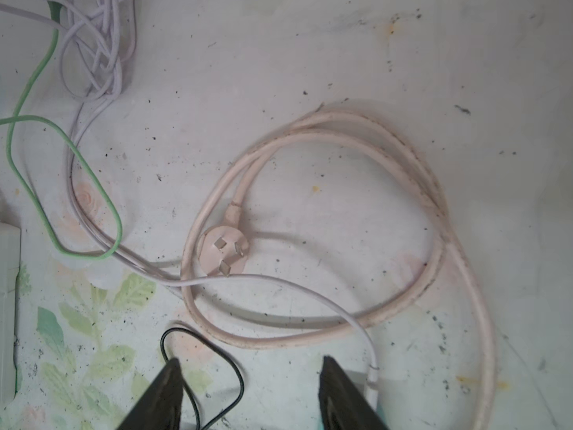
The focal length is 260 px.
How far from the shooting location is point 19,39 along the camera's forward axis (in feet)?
0.751

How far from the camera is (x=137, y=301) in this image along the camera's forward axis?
8.47 inches

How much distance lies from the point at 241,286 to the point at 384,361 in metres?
0.108

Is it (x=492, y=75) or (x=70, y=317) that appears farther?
(x=70, y=317)

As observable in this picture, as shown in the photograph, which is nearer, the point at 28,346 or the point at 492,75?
the point at 492,75

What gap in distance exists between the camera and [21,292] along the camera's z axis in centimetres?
23.8

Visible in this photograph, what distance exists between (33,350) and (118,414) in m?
0.117

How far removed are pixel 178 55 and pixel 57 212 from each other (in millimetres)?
180

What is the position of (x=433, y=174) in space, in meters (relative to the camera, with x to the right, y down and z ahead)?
(0.084, -0.021, 0.167)

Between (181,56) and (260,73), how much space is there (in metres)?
0.068

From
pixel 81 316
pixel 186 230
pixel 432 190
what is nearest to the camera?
pixel 432 190

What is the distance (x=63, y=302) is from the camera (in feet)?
0.752

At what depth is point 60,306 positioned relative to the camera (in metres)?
0.230

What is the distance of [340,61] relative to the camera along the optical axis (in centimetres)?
18.3

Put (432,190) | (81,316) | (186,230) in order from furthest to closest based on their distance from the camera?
1. (81,316)
2. (186,230)
3. (432,190)

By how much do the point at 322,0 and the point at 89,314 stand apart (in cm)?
30.7

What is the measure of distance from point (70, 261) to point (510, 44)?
14.19 inches

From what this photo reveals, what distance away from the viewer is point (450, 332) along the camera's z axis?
0.585 ft

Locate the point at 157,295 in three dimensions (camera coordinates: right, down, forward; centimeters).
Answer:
(-11.1, 6.5, 21.2)

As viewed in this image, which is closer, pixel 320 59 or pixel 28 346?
pixel 320 59

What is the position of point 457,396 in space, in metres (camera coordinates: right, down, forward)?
(0.105, 0.106, 0.179)

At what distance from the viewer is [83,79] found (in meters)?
0.218

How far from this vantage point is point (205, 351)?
0.675 ft
